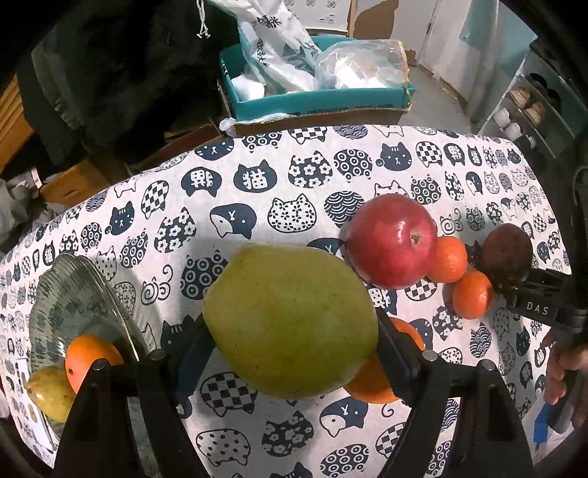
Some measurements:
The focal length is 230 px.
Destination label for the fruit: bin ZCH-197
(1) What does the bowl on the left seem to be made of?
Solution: Clear glass or plastic
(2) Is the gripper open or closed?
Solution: The gripper's jaws are apart, on either side of a large fruit.
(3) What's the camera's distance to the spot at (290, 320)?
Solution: 6.9 cm.
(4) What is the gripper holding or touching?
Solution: It seems to be holding a large, round yellow-green fruit.
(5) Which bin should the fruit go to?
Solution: Bin ZCH-197
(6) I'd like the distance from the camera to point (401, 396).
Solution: 6.2 cm.
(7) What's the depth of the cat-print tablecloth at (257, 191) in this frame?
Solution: 19.2 cm.
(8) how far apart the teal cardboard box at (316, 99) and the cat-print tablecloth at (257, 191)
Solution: 21.9 cm.
